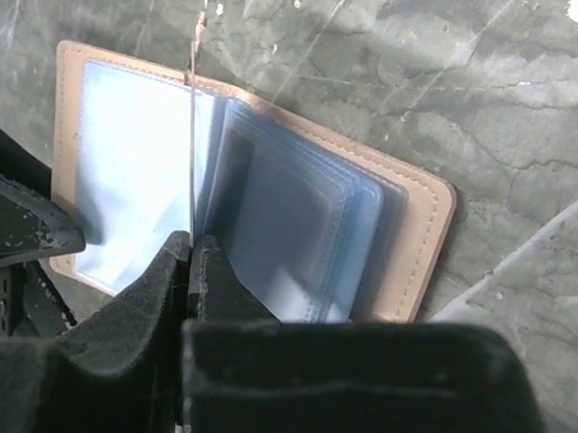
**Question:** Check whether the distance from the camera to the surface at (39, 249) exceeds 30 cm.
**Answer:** no

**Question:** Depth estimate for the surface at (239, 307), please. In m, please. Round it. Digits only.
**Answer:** 0.09

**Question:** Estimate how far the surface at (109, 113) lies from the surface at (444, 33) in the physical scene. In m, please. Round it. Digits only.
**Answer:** 0.13

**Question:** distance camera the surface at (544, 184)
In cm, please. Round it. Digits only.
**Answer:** 12

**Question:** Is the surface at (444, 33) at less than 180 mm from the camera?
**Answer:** yes

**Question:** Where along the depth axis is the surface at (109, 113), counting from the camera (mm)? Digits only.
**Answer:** 202

